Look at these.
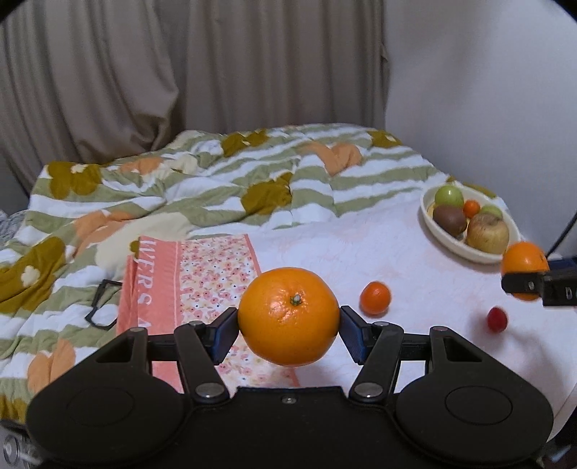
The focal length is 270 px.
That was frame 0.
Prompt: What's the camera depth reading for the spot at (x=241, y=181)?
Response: ~87.2 cm

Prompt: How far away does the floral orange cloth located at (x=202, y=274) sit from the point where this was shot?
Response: ~34.9 cm

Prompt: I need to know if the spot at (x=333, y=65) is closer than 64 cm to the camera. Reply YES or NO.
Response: NO

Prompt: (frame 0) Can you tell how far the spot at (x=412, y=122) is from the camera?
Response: ~115.2 cm

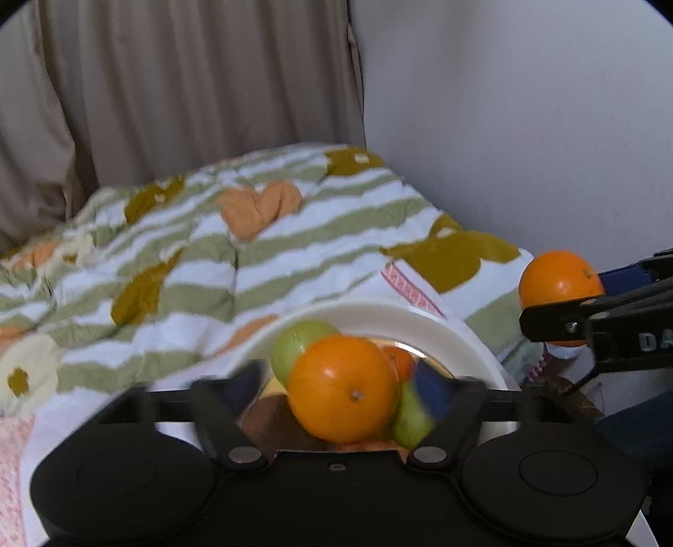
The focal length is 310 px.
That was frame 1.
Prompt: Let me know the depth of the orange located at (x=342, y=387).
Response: ~13.7 cm

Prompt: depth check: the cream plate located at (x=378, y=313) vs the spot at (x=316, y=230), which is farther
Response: the spot at (x=316, y=230)

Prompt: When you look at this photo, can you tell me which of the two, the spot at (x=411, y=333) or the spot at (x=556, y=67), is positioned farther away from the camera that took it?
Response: the spot at (x=556, y=67)

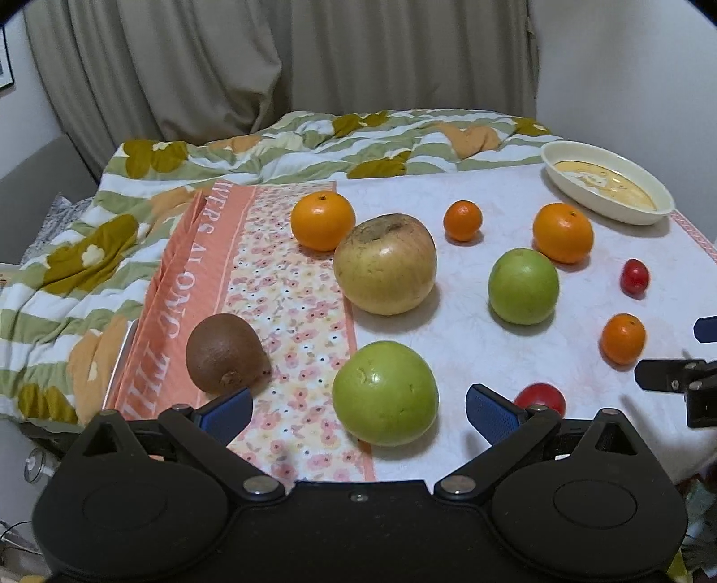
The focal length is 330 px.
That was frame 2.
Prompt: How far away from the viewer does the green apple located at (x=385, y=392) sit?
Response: ~15.3 cm

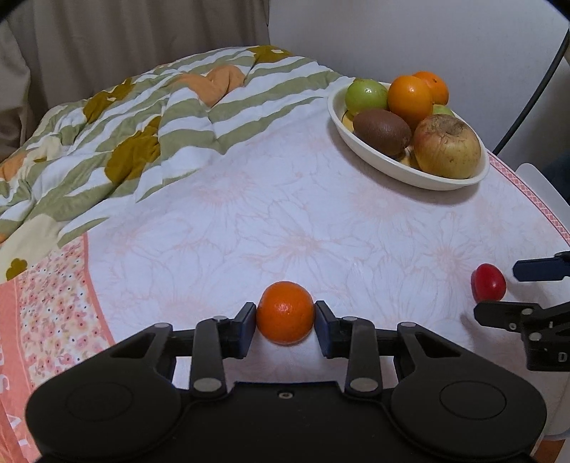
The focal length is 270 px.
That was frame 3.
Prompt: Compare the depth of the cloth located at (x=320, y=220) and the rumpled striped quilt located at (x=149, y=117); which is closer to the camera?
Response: the cloth

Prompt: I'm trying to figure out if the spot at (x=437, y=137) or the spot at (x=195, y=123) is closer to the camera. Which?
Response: the spot at (x=437, y=137)

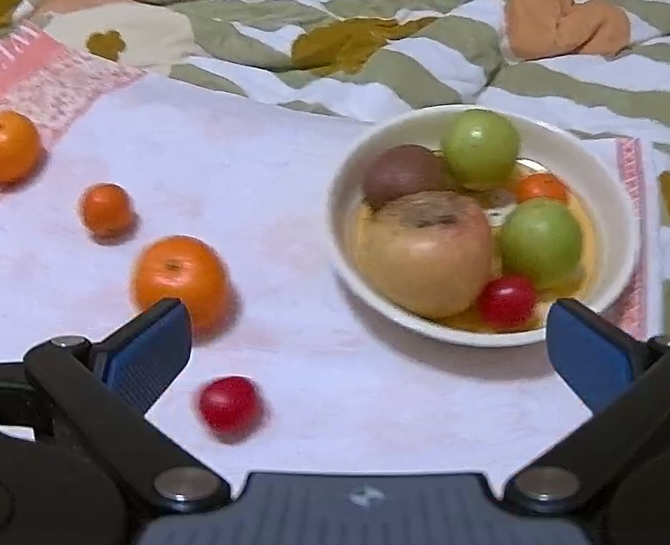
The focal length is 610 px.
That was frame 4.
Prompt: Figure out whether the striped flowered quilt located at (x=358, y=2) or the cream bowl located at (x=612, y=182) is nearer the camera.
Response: the cream bowl

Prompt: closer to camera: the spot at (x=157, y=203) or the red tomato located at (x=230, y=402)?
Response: the red tomato located at (x=230, y=402)

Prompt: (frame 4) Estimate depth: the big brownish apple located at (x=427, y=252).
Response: ~31.2 cm

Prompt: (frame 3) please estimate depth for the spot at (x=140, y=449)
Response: ~3.5 cm

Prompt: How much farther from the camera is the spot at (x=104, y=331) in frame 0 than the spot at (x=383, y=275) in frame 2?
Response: 28.2 cm

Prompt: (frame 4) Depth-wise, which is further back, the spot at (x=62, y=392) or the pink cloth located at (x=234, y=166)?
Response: the pink cloth located at (x=234, y=166)

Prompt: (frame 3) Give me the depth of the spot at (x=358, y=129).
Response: ~24.0 cm

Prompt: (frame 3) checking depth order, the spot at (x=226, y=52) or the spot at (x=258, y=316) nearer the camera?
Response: the spot at (x=258, y=316)

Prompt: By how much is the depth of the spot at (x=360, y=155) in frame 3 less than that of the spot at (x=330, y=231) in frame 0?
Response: 17.3 cm

